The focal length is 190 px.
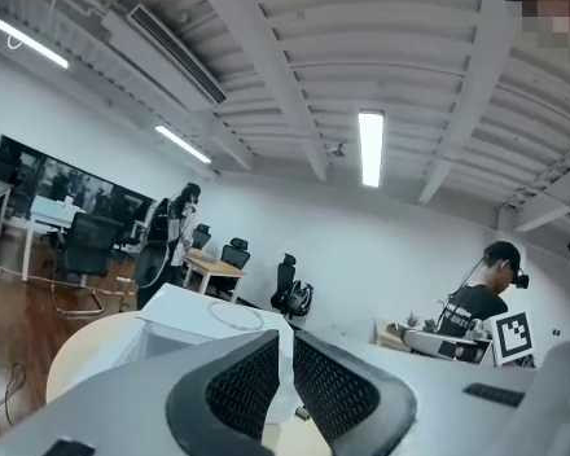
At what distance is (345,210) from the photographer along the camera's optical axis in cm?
310.9

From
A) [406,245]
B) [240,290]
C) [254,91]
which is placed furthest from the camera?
[240,290]

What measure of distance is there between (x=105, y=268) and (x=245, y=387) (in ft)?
7.467

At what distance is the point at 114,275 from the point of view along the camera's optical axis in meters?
2.419

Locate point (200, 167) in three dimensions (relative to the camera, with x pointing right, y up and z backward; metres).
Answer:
(-1.903, 1.369, -4.125)

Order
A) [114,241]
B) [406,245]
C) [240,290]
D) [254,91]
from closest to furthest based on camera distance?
[114,241]
[254,91]
[406,245]
[240,290]

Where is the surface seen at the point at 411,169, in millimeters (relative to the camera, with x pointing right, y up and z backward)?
(1845, 881, -2528)

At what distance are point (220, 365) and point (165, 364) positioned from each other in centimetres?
2.2

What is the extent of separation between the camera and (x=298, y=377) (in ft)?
0.303

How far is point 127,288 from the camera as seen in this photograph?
228.9 centimetres

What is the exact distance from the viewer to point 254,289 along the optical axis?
3451mm

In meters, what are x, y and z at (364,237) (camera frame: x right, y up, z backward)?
(1.232, -0.145, -2.894)

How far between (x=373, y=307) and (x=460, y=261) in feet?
4.841

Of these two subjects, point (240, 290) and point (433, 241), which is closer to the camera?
point (433, 241)

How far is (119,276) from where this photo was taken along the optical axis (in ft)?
8.064

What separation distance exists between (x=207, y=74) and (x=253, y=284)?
3.244 m

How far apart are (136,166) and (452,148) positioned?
194.32 inches

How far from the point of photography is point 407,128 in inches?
73.68

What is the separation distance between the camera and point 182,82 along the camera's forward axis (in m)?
1.795

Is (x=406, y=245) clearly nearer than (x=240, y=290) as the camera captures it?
Yes

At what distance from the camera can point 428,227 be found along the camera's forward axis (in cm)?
254.9

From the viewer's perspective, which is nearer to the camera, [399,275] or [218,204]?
[399,275]

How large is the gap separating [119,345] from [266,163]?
4001 mm
